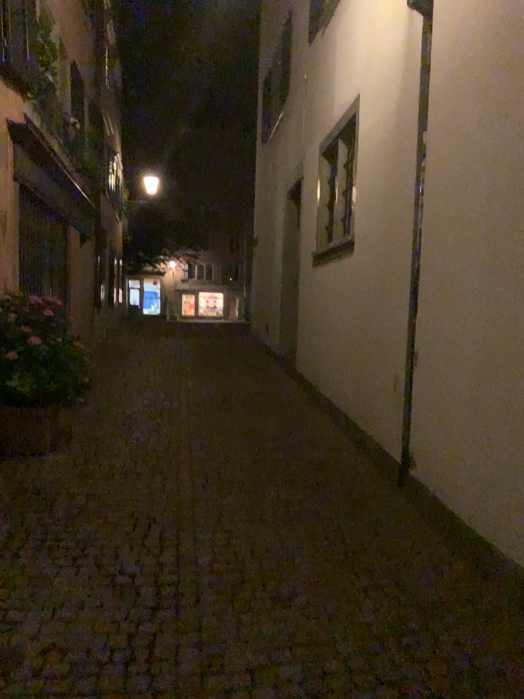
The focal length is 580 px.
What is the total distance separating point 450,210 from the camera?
11.3ft

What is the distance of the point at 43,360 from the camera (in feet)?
15.2

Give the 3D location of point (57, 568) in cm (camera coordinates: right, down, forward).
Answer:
(-105, 116, 299)

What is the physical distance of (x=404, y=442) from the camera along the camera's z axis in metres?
4.04

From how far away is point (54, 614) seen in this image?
2580mm

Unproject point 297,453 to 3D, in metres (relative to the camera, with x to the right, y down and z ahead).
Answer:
(0.31, 0.93, 4.87)

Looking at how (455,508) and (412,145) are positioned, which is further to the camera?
(412,145)

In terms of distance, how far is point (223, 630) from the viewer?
2.53m

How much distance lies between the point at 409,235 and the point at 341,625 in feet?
8.63

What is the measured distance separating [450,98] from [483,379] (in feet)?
5.55

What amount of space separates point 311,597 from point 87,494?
1852 mm

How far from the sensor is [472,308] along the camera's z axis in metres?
3.15

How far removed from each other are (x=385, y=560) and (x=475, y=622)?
638 mm

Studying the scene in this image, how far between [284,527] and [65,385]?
90.0 inches

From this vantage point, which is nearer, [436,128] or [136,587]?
[136,587]

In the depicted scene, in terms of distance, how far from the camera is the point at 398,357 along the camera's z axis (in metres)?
4.15

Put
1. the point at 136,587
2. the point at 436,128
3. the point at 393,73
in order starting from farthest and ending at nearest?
1. the point at 393,73
2. the point at 436,128
3. the point at 136,587

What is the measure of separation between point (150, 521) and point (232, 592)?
96 centimetres

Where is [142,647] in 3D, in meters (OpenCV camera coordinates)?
(-0.49, 1.27, 2.41)

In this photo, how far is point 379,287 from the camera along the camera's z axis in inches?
181

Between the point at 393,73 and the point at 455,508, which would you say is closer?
the point at 455,508

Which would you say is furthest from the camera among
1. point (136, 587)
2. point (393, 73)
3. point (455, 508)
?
point (393, 73)

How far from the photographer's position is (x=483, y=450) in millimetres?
2984
